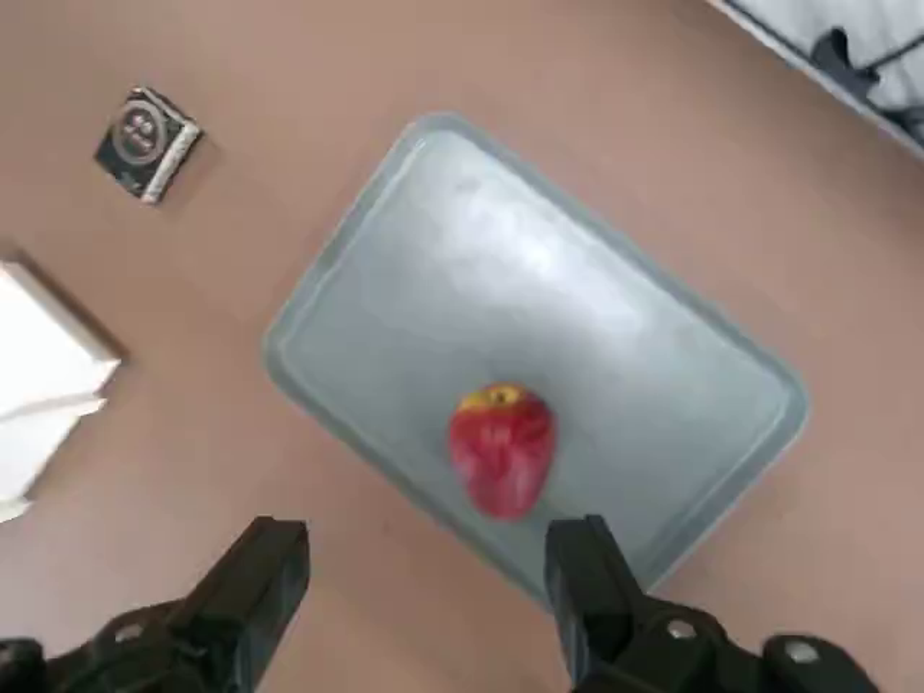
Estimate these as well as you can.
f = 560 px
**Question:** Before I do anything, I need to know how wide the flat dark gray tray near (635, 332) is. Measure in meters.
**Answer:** 0.254 m

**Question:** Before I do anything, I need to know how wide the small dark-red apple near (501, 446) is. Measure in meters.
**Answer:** 0.071 m

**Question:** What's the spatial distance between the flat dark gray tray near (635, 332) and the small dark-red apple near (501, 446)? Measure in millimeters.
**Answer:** 130 mm

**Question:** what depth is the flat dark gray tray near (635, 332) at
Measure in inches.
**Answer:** 15.7 in

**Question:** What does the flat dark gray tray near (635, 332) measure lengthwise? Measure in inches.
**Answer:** 14.0 in

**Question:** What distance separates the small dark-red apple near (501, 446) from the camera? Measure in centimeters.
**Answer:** 35.9 cm

